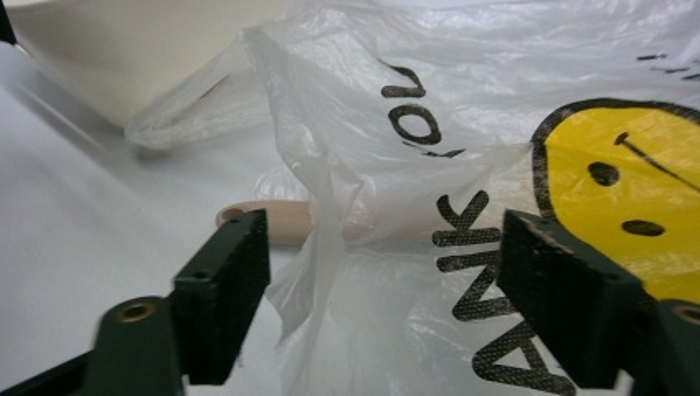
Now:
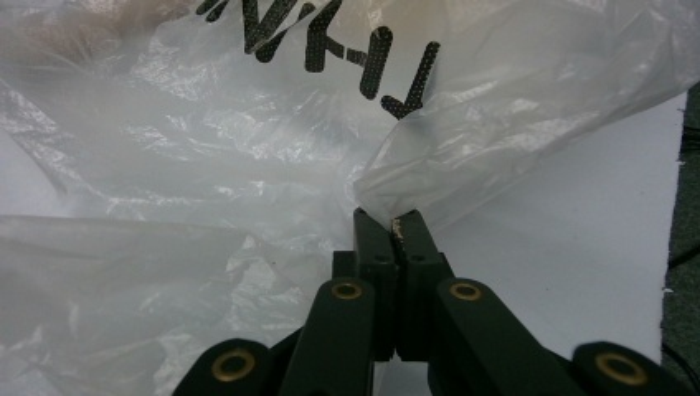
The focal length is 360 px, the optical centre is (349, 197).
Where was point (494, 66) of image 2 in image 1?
out of view
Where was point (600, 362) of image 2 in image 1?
on the gripper
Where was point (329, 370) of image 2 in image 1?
on the gripper
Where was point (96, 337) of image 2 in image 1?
out of view
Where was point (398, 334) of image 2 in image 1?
on the gripper
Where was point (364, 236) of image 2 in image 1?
on the gripper
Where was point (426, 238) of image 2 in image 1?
on the gripper
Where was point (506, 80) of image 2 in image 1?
out of view
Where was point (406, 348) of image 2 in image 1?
on the gripper
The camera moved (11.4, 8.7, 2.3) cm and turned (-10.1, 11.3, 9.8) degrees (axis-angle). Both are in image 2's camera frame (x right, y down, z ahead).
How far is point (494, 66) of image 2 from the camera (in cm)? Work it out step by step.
In image 1: out of view, so can't triangulate
Depth: about 11.5 cm
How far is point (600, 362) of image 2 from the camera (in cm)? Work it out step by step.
In image 1: it moves with the camera, so can't triangulate
Depth: about 5.3 cm
